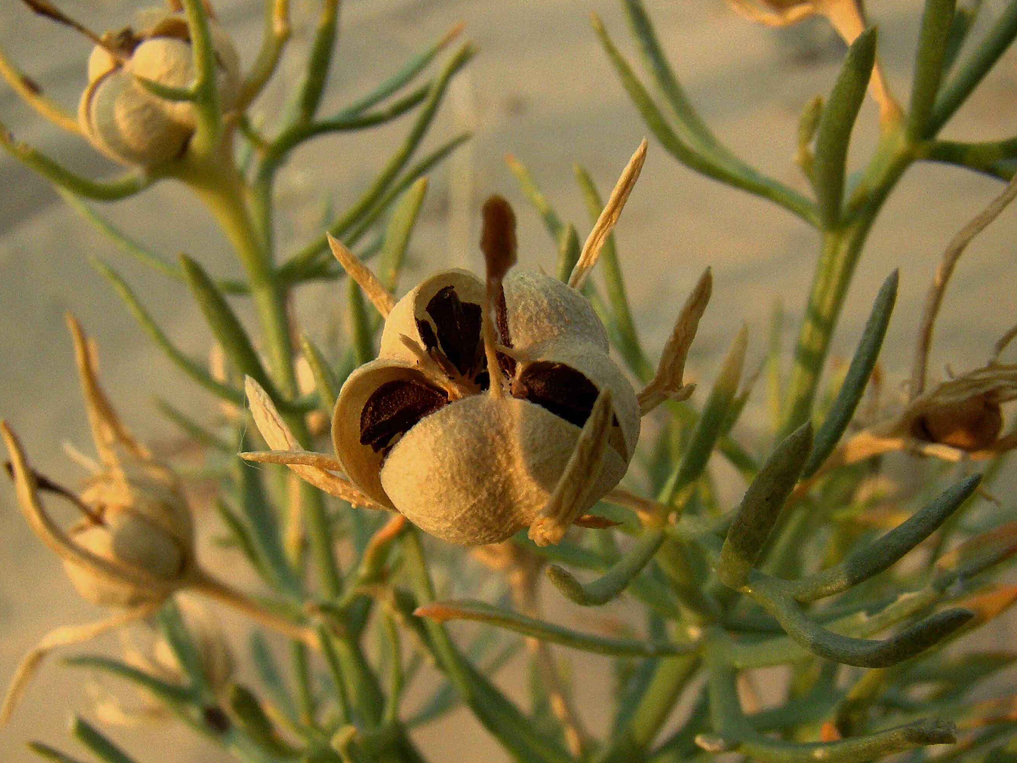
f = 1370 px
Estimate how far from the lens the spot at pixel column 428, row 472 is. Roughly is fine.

That's 4 centimetres.

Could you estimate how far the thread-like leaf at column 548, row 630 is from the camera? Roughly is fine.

5 centimetres, roughly.

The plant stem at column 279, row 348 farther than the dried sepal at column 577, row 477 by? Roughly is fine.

About 3 centimetres further away.

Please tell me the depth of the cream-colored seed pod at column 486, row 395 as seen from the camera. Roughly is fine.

The cream-colored seed pod at column 486, row 395 sits about 4 centimetres away.

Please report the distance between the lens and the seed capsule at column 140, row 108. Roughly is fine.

The seed capsule at column 140, row 108 sits about 6 centimetres away.

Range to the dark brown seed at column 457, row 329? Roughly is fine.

Somewhere near 5 centimetres.

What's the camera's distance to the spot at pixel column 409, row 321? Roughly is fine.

The spot at pixel column 409, row 321 sits about 4 centimetres away.

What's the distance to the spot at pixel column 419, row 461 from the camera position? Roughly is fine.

Around 4 centimetres.

